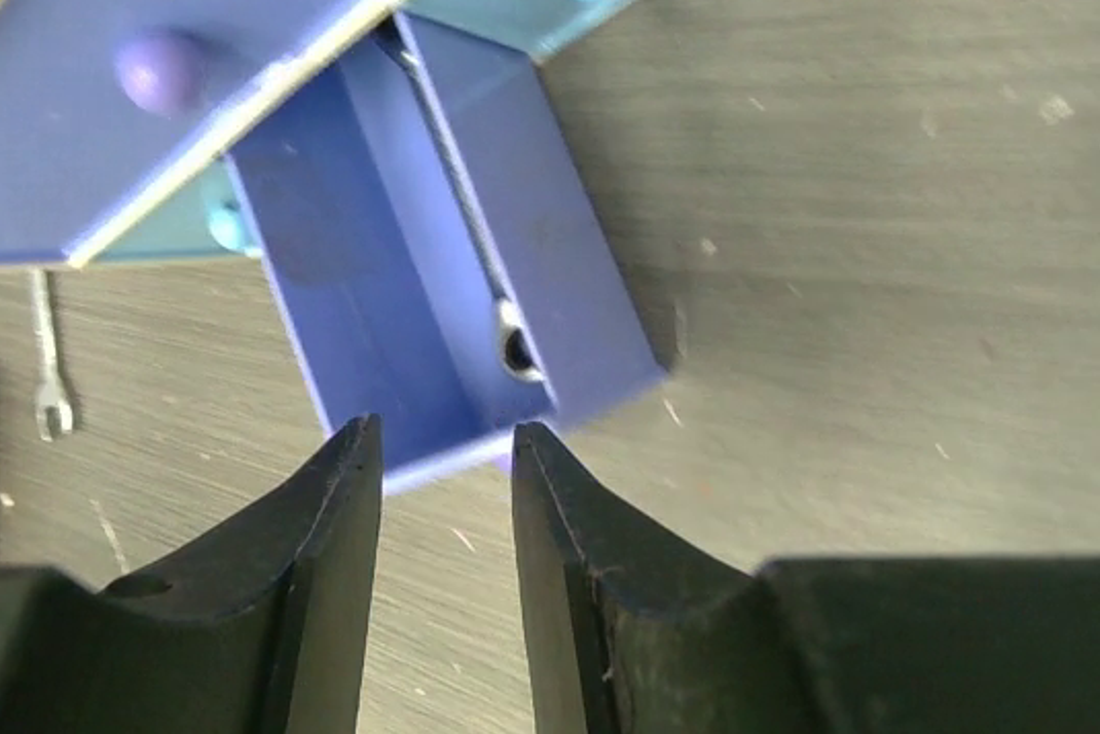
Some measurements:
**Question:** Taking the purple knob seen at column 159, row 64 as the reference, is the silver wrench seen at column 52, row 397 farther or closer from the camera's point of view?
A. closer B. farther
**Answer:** B

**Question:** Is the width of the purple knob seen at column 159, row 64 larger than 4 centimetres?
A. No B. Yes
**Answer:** A

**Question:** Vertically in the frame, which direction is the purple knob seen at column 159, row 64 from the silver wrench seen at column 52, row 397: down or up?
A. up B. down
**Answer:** A

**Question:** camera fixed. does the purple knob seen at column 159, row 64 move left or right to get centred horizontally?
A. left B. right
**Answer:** B

